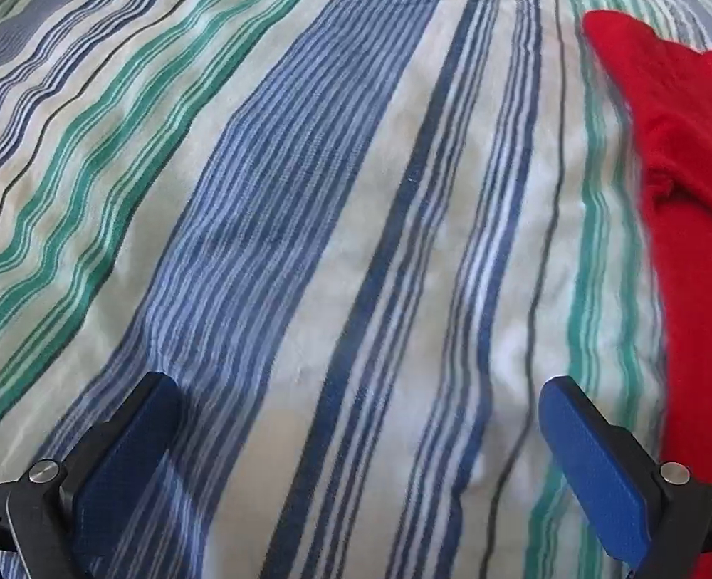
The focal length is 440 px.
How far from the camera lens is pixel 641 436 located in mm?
111

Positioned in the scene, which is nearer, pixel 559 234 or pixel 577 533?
pixel 577 533

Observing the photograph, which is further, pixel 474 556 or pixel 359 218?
pixel 359 218

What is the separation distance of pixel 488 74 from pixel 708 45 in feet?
1.072

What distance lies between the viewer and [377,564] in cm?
9.0

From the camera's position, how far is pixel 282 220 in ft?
0.420

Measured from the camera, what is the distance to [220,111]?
14.3 cm

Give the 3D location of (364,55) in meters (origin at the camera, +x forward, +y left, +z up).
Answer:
(0.166, -0.004, 0.098)

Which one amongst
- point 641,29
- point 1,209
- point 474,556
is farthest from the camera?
point 641,29

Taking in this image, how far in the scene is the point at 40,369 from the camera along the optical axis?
97mm

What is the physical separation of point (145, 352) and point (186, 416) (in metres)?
0.020

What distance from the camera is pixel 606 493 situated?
68 mm

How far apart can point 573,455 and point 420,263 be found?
0.069m

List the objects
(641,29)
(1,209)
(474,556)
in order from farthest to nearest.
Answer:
(641,29) > (1,209) > (474,556)

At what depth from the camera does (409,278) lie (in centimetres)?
12.5

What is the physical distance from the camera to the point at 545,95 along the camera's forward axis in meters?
0.171

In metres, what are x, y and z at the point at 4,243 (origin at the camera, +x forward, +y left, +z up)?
(0.114, 0.120, 0.013)

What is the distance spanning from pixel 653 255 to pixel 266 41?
180 millimetres

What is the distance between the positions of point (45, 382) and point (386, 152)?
12.8 cm

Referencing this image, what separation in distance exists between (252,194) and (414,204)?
2.00 inches

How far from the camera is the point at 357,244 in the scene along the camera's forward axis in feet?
0.419

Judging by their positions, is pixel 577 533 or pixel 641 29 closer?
pixel 577 533

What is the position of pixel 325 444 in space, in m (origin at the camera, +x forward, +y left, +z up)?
(0.103, 0.008, -0.038)
